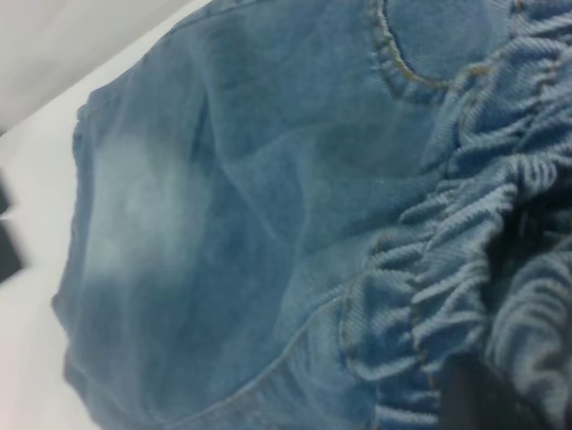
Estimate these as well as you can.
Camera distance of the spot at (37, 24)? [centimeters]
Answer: approx. 62.9 cm
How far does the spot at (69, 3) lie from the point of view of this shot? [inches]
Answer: approx. 23.3 in
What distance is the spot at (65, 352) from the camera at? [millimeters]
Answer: approx. 553 mm
